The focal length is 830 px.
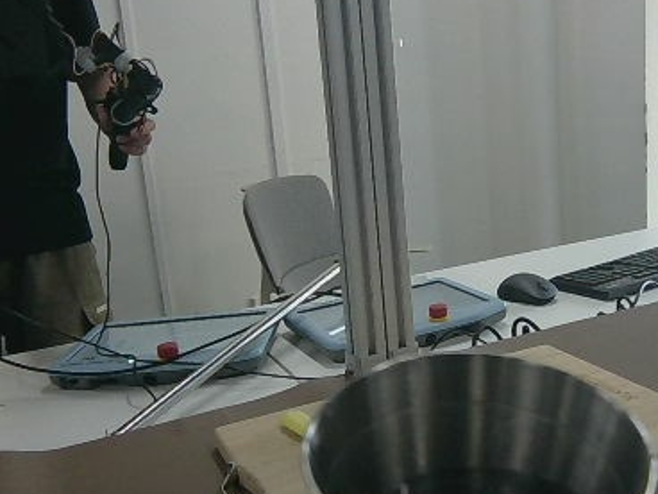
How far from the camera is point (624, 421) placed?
0.184 meters

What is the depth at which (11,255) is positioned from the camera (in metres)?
1.631

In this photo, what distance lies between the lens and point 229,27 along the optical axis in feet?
8.665

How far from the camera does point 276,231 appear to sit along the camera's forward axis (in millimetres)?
2184

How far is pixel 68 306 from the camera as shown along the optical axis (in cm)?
168.1

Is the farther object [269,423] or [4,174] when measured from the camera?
[4,174]

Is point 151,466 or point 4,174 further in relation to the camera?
point 4,174

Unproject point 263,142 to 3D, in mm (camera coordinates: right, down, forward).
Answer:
(-209, -339, 2734)

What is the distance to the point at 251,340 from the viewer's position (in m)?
1.128

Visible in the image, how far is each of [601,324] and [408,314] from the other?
0.806 feet

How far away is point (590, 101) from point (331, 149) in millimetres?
2081

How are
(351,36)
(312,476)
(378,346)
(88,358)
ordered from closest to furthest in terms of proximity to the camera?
(312,476) → (351,36) → (378,346) → (88,358)

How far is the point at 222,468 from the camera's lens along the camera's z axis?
64.6 centimetres

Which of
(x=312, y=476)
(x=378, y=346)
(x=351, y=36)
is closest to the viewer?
(x=312, y=476)

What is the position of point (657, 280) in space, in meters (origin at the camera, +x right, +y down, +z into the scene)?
(0.550, 0.055, 1.355)

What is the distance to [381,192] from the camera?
2.473 ft

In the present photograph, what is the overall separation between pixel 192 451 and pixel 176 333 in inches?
23.30

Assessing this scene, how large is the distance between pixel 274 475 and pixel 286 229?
5.450ft

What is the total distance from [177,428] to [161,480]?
0.312 feet

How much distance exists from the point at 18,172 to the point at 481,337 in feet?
3.113

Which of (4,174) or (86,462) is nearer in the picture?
(86,462)

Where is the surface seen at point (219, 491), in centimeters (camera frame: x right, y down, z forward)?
(-8.0, 17.8, 61.1)

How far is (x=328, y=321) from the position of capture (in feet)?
4.180
